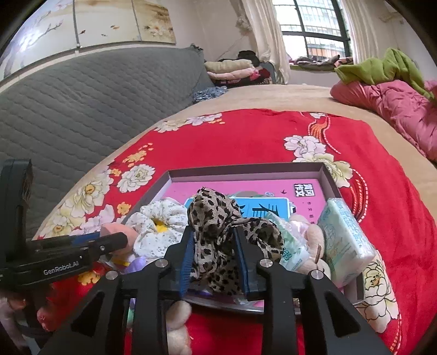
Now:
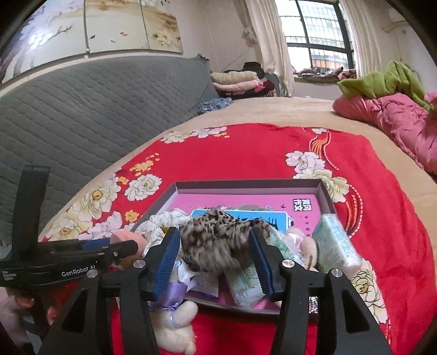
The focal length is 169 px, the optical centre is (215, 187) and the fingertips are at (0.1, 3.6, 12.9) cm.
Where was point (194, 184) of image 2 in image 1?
[187, 172]
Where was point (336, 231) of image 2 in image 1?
[345, 217]
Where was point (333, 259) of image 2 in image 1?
[343, 249]
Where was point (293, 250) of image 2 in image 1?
[299, 241]
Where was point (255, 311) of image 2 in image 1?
[254, 311]
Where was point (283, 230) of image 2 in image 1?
[285, 218]
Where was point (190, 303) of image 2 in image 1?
[182, 303]
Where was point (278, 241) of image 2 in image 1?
[282, 230]
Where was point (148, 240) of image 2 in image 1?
[139, 233]
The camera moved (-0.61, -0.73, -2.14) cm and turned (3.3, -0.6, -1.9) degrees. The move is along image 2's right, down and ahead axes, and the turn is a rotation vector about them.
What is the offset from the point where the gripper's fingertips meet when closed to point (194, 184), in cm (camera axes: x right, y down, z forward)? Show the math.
In image 1: (187, 172)
Lens distortion: small
Corrected for the turn = (187, 172) rotated by (-3.3, 0.6, 1.9) degrees = (189, 181)
Shift in x = 189 − 194 = -5 px, too small to triangulate
Depth ≈ 35.4 cm
Right of the camera ≈ -4.5 cm
Down from the camera ≈ -0.5 cm
From the fingertips = (right, down, depth) − fingertips = (-4.5, -0.5, 35.4) − (0.1, 3.6, 12.9) = (-4.6, -4.1, 22.5) cm
Between the fingers? no
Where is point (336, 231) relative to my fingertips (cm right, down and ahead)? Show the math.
In image 1: (345, 217)
Lens distortion: too large to triangulate
Depth ≈ 13.7 cm
Right of the camera ≈ 12.4 cm
Down from the camera ≈ 4.6 cm
From the fingertips = (right, down, depth) − fingertips = (12.4, 4.6, 13.7) − (0.1, 3.6, 12.9) = (12.3, 1.0, 0.8) cm
Between the fingers? no
